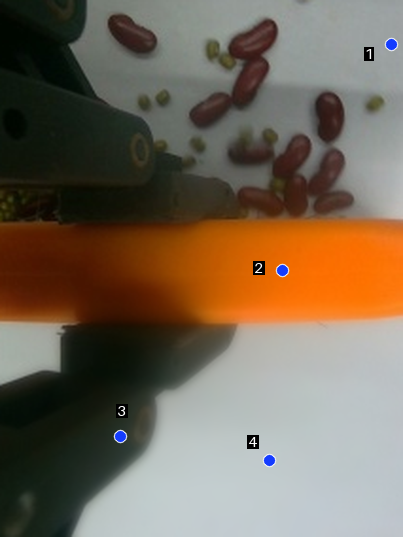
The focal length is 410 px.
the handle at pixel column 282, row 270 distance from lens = 3 inches
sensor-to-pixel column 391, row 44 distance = 5 inches
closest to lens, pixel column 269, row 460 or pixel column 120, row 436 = pixel column 120, row 436
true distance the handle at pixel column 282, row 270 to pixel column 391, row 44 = 4 inches
